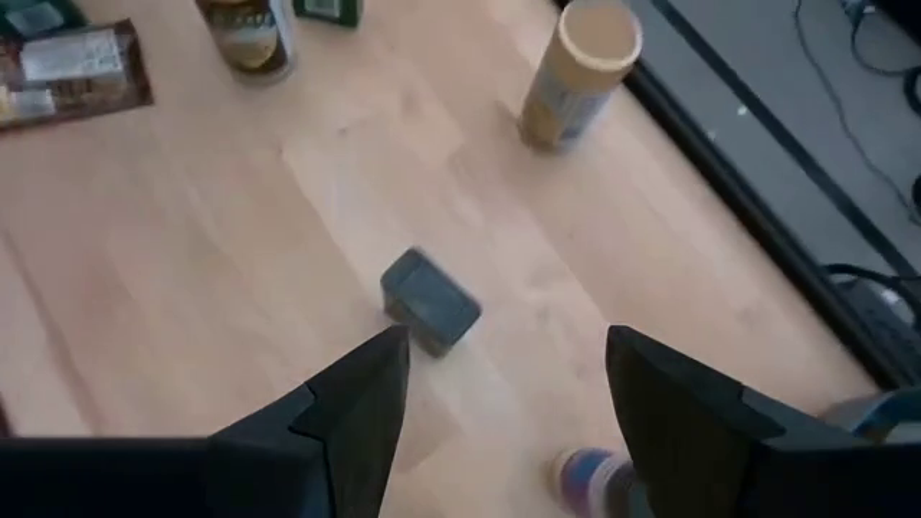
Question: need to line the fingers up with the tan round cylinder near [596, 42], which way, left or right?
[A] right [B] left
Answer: [A]

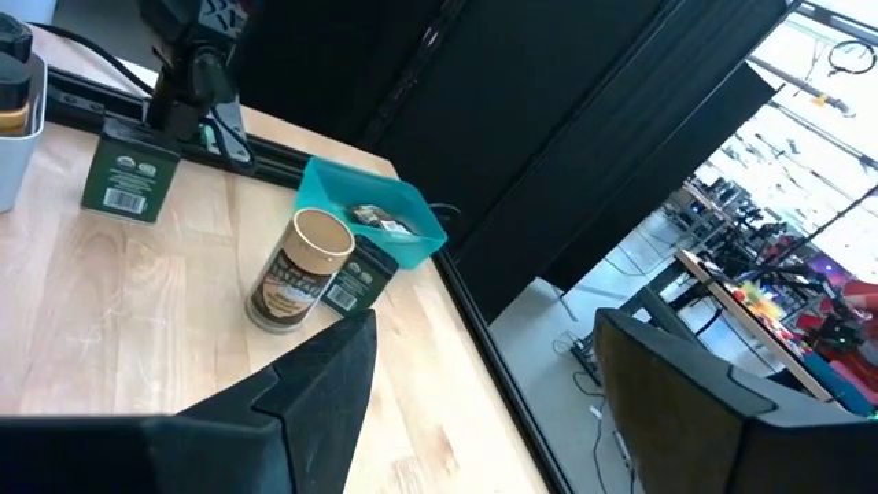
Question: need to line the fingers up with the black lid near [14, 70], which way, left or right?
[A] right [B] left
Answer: [B]

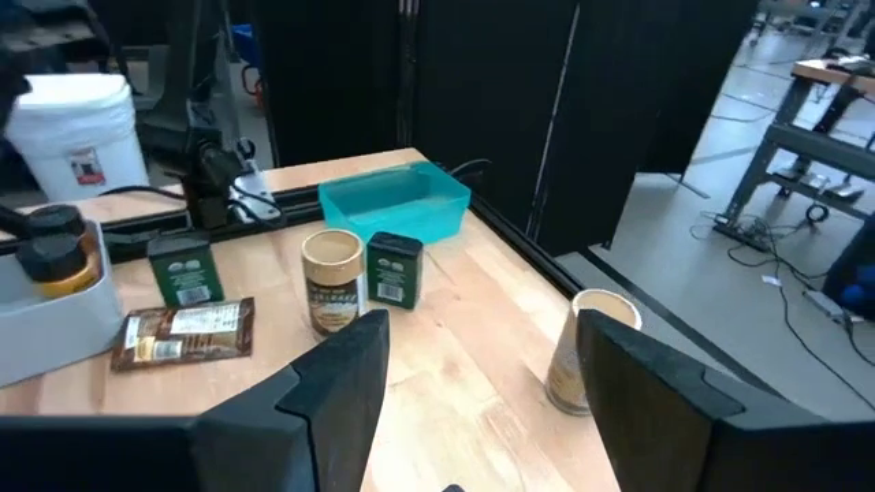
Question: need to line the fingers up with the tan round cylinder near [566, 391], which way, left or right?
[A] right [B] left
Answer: [A]

